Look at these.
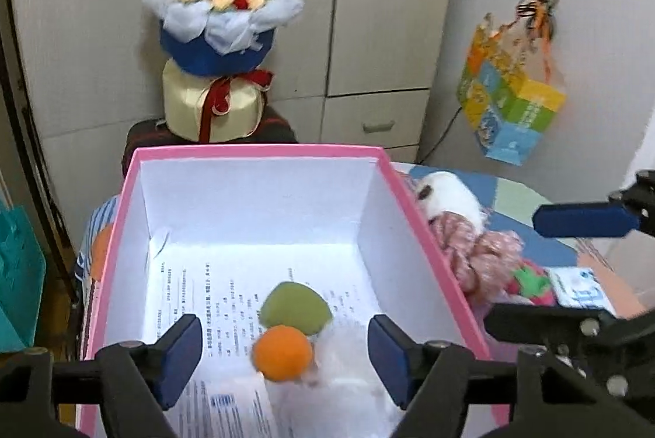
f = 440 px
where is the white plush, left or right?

Right.

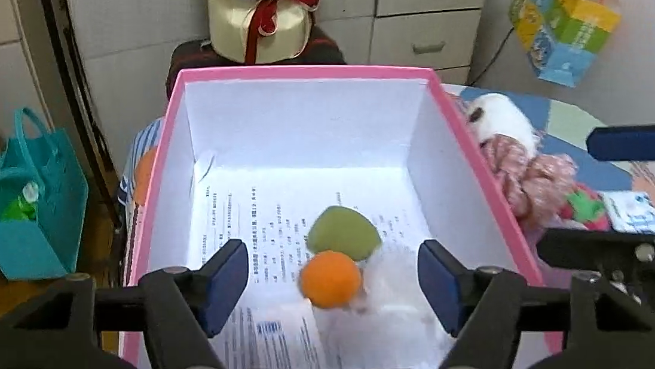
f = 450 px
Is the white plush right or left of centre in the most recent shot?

Right.

